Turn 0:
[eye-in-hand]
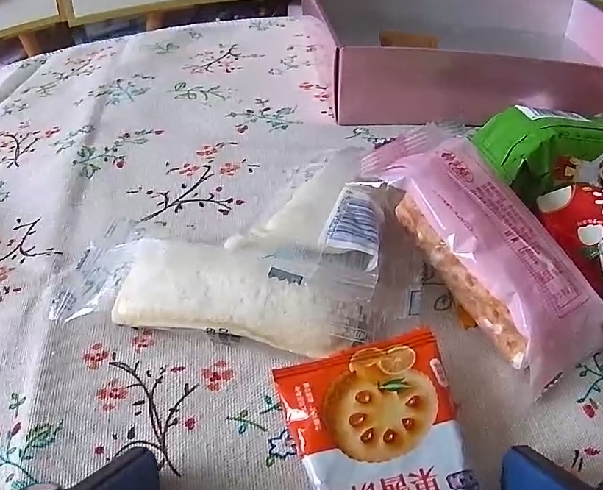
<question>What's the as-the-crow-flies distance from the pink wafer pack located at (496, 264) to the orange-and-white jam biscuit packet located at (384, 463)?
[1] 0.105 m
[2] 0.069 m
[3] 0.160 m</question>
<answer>2</answer>
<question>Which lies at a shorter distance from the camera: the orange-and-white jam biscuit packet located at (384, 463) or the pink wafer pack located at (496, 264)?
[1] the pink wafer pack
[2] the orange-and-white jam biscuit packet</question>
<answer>2</answer>
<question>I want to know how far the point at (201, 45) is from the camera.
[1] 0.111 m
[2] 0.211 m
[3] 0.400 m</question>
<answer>3</answer>
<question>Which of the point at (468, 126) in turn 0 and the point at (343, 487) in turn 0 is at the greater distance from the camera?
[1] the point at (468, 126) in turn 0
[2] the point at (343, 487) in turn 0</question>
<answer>1</answer>
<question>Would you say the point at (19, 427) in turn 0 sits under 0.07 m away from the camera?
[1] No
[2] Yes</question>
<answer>1</answer>
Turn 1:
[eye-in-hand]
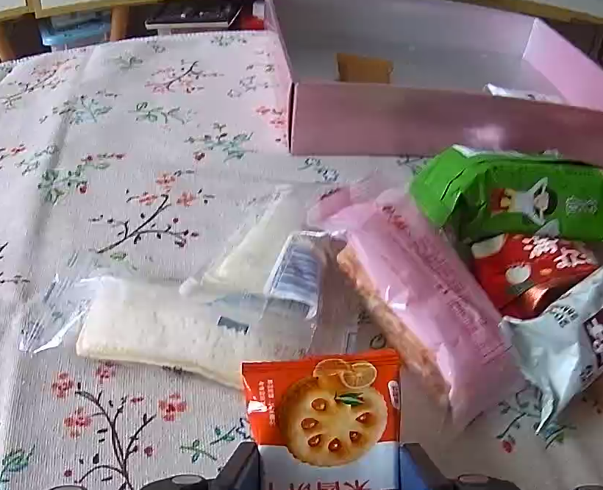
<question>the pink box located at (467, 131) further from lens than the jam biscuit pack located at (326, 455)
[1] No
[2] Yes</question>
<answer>2</answer>
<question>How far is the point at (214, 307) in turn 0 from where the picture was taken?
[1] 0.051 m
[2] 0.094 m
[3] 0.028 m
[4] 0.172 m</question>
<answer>4</answer>
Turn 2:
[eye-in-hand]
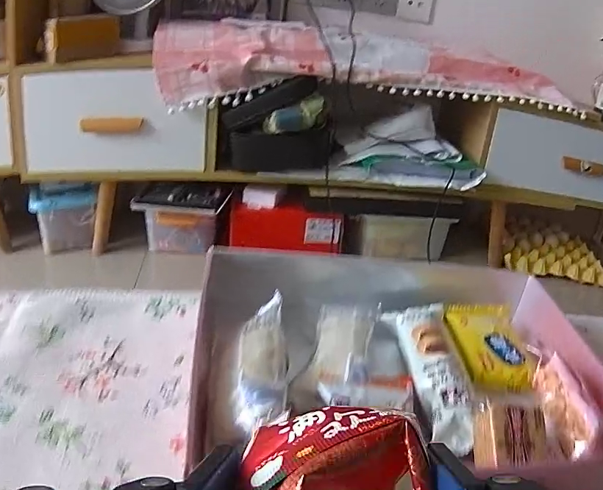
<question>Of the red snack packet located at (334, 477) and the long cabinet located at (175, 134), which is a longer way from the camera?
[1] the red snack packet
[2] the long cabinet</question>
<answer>2</answer>
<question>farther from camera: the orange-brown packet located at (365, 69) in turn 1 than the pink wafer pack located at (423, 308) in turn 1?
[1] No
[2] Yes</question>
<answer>2</answer>
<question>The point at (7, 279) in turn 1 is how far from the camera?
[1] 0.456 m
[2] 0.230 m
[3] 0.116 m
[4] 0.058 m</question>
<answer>2</answer>
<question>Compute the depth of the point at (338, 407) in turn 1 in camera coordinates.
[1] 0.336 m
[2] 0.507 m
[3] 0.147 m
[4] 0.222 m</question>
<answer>3</answer>
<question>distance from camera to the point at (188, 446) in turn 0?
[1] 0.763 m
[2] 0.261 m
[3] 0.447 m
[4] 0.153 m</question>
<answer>4</answer>
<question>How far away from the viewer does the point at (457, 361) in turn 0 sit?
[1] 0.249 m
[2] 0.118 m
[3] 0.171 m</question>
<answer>3</answer>
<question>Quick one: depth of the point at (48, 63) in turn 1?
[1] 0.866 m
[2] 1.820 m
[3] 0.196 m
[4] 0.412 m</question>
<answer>4</answer>
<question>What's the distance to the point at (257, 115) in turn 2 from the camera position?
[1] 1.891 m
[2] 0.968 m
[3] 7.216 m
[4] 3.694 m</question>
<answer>2</answer>
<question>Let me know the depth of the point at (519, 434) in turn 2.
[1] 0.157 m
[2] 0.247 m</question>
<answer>2</answer>
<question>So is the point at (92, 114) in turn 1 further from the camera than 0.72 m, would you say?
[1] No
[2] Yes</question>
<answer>1</answer>
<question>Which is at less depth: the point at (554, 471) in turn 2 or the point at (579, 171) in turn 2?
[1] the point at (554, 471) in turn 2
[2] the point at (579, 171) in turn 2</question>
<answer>1</answer>
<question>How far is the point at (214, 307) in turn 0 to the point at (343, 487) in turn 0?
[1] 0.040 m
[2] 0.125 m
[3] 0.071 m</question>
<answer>3</answer>
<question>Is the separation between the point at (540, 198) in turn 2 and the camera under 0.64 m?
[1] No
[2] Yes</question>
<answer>1</answer>
